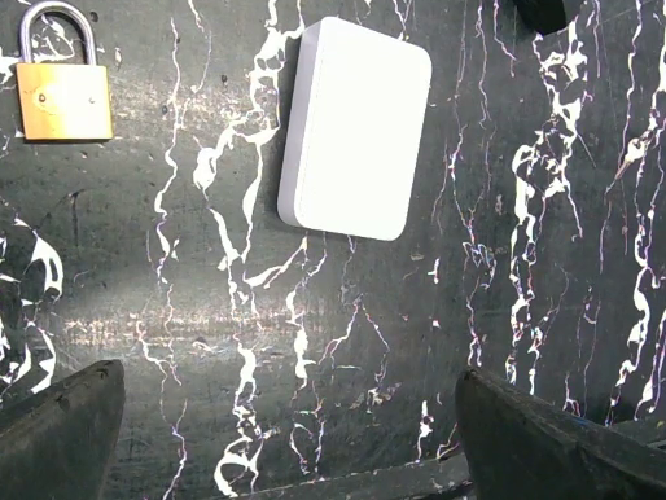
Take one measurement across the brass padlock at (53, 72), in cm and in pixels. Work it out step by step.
Real size ~ 3.5 cm
Edges: (17, 76), (104, 67)
Size in the image = sqrt((104 - 17)**2 + (76 - 67)**2) = 87 px
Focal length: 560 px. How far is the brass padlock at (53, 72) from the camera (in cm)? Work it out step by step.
Depth = focal length * real size / size in the image = 560 * 3.5 / 87 = 22.5 cm
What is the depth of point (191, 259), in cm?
28.8
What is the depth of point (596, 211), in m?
0.410
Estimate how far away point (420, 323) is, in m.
0.360
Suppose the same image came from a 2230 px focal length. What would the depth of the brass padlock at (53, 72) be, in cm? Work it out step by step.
Depth = focal length * real size / size in the image = 2230 * 3.5 / 87 = 89.7 cm
